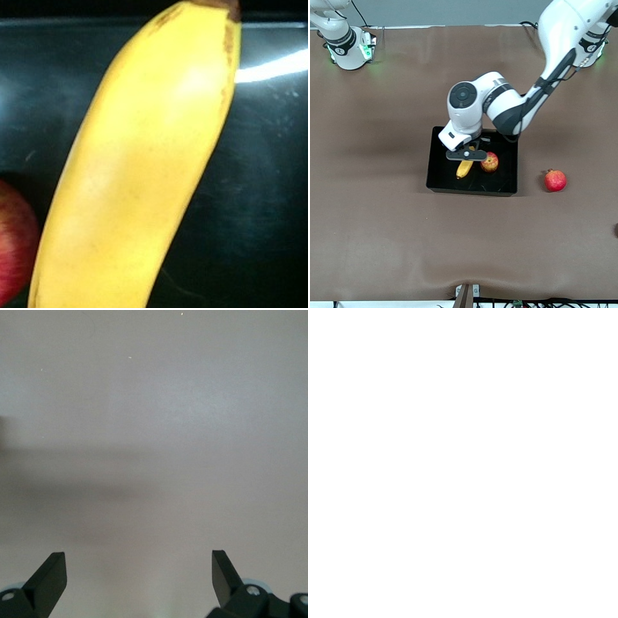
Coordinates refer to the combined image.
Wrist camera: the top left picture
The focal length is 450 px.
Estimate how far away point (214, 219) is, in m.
0.256
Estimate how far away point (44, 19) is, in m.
0.247
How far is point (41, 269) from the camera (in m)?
0.124
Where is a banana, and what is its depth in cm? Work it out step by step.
Location: (132, 206)
Endpoints: (52, 200), (172, 237)
Apparent span = sqrt((172 - 52)^2 + (237 - 200)^2) = 126 px
Actual span ≈ 3.4 cm
Depth = focal length * actual span / apparent span = 450 * 3.4 / 126 = 12.1 cm
